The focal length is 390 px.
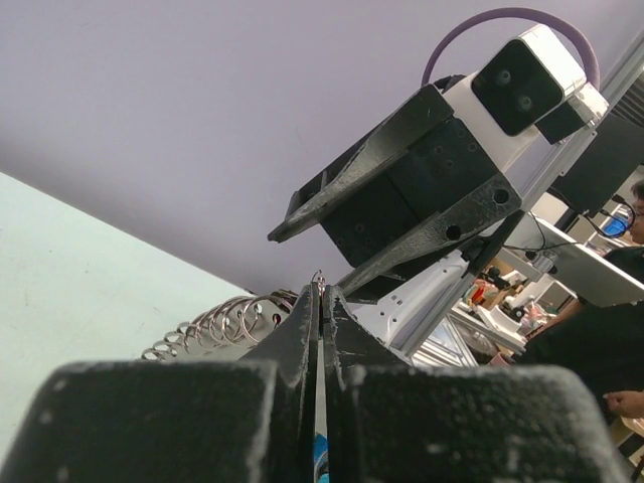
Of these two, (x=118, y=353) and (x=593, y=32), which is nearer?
(x=118, y=353)

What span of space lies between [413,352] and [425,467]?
90.2 cm

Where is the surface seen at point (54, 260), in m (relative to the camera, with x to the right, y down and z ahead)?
(-0.376, 0.022, 0.541)

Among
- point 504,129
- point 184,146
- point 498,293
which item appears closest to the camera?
point 504,129

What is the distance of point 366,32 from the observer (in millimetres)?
672

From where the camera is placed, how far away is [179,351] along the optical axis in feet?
1.72

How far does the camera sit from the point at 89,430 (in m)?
0.03

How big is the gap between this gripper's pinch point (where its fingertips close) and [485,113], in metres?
0.15

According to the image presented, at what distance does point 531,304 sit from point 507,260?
21.30 inches

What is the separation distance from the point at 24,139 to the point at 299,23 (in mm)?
532

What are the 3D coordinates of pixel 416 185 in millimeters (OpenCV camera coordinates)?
(52, -34, 224)

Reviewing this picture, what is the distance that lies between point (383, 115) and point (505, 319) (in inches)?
38.96

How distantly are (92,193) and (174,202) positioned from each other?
6.06 inches

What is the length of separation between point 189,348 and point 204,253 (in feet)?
0.98

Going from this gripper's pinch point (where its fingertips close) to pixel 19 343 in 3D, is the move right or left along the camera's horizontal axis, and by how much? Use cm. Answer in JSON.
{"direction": "left", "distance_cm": 32.0}

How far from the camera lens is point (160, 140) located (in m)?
0.72

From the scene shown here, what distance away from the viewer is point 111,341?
475 millimetres

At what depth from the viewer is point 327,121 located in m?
0.72

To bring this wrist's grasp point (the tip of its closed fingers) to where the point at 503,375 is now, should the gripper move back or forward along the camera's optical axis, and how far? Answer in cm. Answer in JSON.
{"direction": "back", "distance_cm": 11.5}

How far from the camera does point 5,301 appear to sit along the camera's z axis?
444 millimetres

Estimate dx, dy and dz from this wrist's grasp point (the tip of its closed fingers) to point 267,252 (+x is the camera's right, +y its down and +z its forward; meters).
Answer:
(-0.118, -0.002, 0.661)

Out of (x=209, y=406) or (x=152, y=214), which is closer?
(x=209, y=406)

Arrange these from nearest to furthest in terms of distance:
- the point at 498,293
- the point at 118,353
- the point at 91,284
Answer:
the point at 118,353 < the point at 91,284 < the point at 498,293

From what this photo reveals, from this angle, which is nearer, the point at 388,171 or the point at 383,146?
the point at 383,146

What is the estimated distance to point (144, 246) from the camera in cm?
69.1

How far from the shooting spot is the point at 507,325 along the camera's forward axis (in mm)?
1383

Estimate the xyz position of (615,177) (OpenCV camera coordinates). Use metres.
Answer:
(0.643, -0.148, 0.863)
